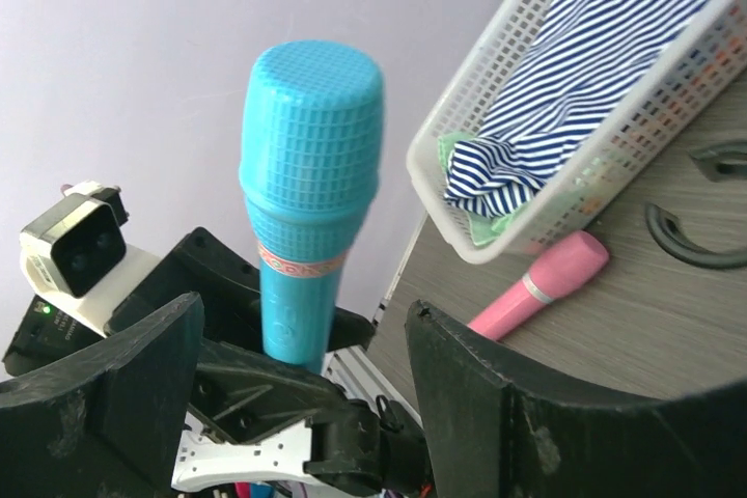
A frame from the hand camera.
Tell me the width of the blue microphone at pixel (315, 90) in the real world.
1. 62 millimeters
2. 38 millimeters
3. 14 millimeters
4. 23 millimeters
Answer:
2.
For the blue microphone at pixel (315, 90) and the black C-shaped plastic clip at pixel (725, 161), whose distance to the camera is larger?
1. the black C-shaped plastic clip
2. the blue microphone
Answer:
1.
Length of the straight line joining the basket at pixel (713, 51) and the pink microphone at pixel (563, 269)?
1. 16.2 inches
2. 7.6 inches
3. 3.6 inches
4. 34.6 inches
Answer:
2.
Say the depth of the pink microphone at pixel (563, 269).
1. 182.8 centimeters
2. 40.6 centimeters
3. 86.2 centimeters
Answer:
2.
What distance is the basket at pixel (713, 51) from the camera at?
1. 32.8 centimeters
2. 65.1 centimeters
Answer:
1.
